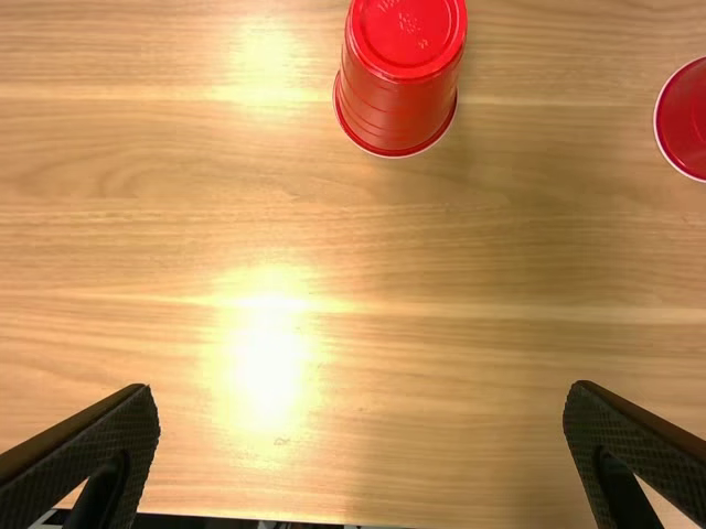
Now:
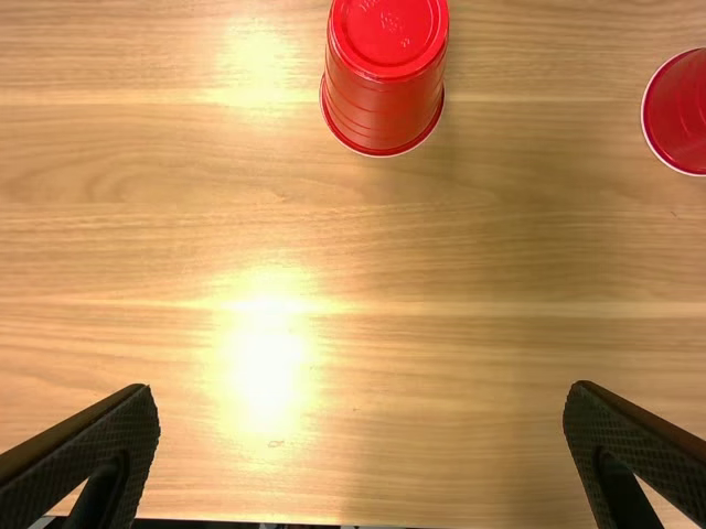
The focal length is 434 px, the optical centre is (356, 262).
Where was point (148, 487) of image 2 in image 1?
[152, 483]
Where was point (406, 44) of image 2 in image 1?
[424, 45]
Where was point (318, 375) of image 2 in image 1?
[325, 374]
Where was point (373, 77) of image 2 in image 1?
[389, 78]
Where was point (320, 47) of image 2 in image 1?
[335, 47]
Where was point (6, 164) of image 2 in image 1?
[19, 158]
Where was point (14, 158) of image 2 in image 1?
[28, 151]
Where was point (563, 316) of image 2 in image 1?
[571, 320]
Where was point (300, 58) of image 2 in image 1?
[315, 58]
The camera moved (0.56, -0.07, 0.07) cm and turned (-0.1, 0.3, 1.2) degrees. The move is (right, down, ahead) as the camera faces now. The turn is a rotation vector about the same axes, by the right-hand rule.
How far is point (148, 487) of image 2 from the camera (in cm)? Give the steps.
Same point in image 1: (152, 483)
Lens distortion: small
Without the rotation = (152, 483) rotated by (0.1, -0.3, -1.2) degrees = (154, 487)
Parallax in x = 154 - 148 = 6 px, too small to triangulate
Depth by eye ≈ 35.1 cm
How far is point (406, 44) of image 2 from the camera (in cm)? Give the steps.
Same point in image 1: (424, 45)
Lens distortion: small
Without the rotation = (424, 45) rotated by (0.1, -0.3, -1.2) degrees = (417, 43)
Parallax in x = 417 - 406 = 11 px
Pixels from centre = 417 - 356 = 61 px
Depth = (focal length × move right - pixels from centre × move ahead) / parallax = (434 × 0.56 - 61 × 0.07) / 11 = (243.04 - 4.27) / 11 = 238.77 / 11 = 21.7 cm
